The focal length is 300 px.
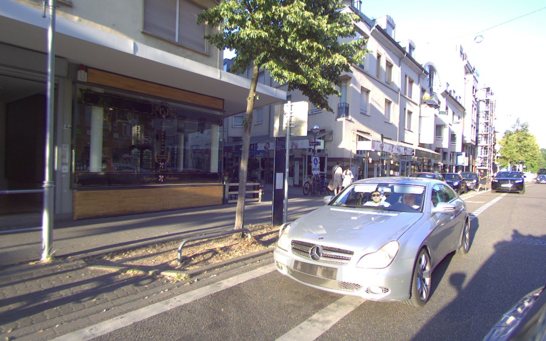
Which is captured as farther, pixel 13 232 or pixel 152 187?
pixel 152 187

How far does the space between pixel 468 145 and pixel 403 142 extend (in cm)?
3515

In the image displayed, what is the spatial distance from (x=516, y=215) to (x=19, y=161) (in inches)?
644

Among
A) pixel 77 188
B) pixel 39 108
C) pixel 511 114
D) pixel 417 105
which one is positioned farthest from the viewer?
pixel 511 114

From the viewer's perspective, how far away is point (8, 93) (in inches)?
349

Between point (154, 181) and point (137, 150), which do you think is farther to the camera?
point (137, 150)

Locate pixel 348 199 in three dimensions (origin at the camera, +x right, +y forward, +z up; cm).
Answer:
(138, 541, -51)

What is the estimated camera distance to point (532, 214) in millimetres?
10100

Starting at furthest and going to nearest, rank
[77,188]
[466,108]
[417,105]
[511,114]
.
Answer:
[466,108]
[511,114]
[417,105]
[77,188]

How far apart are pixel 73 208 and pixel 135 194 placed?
1467mm

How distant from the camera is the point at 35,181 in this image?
8.71 meters

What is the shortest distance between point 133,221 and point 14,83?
4.68 m

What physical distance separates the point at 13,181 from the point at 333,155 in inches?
581

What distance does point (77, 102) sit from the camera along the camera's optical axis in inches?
283

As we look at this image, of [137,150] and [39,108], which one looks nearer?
[39,108]

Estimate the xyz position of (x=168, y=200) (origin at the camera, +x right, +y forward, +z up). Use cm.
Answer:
(-315, 898, -88)

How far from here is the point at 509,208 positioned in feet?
39.4

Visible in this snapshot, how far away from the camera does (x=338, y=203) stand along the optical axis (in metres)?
4.86

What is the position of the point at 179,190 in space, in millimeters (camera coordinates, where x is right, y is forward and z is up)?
(-2896, 9266, -607)

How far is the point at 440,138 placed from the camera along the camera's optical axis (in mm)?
33062

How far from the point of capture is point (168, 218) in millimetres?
7812

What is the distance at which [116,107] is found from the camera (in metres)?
7.81

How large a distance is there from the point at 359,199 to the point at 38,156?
9.14m
